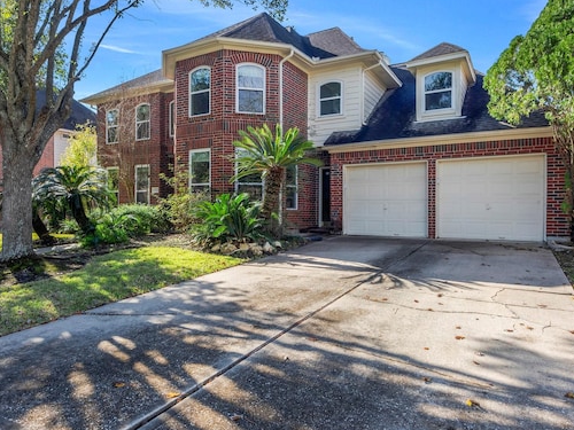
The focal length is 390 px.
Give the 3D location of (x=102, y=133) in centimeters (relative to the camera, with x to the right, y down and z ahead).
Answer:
(-818, -362, 1675)

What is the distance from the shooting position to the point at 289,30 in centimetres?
1533

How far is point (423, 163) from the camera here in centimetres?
1122

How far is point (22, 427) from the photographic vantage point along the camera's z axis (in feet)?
7.41

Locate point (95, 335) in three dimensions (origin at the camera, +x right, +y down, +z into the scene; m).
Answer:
(-1.90, 1.20, 3.79)

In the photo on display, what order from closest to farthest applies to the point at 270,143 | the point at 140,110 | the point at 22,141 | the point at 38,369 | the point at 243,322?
1. the point at 38,369
2. the point at 243,322
3. the point at 22,141
4. the point at 270,143
5. the point at 140,110

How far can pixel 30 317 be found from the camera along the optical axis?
430 centimetres

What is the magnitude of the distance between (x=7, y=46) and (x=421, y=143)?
36.3ft

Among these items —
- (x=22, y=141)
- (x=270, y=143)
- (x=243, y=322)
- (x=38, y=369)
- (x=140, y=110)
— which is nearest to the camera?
(x=38, y=369)

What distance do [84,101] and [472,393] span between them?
18850mm

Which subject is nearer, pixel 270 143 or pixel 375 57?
pixel 270 143

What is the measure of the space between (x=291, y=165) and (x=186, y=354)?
6.48m

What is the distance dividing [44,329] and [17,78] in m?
4.92

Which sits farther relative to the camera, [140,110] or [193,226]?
[140,110]

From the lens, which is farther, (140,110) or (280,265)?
(140,110)

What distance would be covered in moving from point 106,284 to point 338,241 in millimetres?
6520

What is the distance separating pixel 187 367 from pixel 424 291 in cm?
357

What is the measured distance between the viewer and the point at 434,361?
327cm

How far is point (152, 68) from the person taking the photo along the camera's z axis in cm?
1739

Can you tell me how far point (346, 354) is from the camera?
3.37 meters

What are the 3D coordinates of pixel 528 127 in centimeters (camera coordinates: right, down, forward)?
(582, -212, 963)

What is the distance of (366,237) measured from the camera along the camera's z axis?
11.4 m

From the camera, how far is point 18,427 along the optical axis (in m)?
2.25
